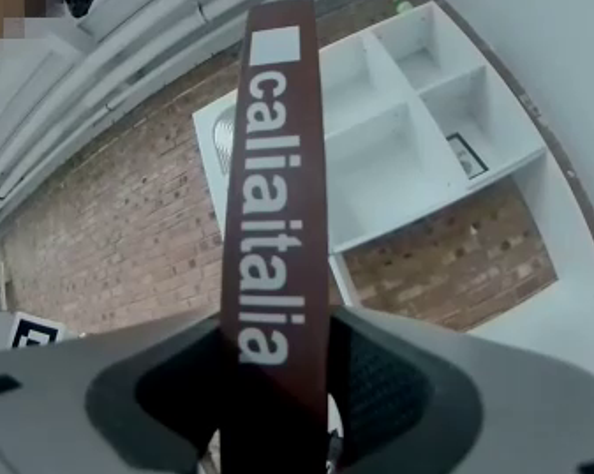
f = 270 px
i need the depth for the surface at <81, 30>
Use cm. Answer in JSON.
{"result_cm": 98}

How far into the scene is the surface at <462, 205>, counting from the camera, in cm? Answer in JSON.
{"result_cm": 93}

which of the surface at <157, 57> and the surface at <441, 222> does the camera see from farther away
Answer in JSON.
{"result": "surface at <157, 57>"}

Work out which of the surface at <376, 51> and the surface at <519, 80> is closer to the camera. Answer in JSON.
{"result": "surface at <376, 51>"}

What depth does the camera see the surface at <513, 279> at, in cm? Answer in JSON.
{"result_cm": 87}

